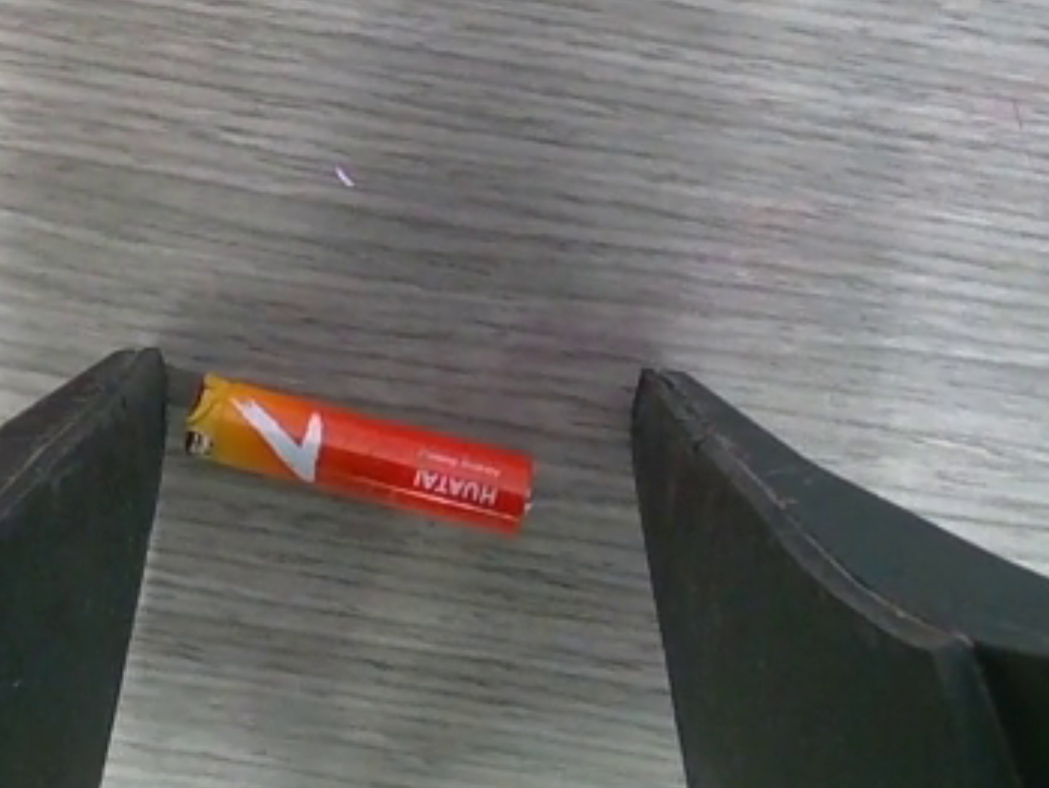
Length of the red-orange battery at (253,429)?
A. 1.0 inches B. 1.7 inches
B
